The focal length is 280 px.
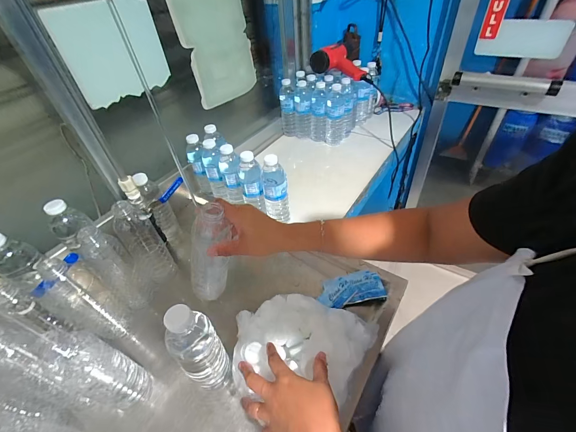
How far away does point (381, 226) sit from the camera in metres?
0.404

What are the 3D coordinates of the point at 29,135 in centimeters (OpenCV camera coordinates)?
(-63.0, -19.7, 67.3)

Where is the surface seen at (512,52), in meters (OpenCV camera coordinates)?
(0.730, -0.533, 0.900)

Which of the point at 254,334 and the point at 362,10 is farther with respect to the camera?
the point at 362,10

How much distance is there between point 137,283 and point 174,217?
0.672 ft

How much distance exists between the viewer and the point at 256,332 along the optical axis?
450 mm

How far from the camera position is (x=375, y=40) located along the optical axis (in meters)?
1.099

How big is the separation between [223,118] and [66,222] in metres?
0.724

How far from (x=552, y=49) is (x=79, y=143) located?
4.403ft

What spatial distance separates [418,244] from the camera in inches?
15.44

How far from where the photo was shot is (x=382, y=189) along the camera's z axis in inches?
55.45

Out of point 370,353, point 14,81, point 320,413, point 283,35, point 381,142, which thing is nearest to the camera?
point 320,413

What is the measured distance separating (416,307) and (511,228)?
12.70 inches

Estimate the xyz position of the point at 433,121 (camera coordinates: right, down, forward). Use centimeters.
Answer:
(61.0, -39.7, 115.7)

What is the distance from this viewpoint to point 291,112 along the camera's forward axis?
3.335ft

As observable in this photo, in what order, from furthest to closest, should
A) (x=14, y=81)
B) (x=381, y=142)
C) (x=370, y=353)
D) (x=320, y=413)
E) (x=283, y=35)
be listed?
(x=283, y=35), (x=381, y=142), (x=14, y=81), (x=370, y=353), (x=320, y=413)

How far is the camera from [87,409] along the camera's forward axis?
0.444m

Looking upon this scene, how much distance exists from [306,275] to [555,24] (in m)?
1.060

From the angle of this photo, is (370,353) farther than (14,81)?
No

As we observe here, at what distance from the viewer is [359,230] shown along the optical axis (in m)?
0.408

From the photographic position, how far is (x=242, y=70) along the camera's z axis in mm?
833

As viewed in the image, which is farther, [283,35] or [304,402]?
[283,35]

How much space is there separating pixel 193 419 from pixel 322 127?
92.4cm
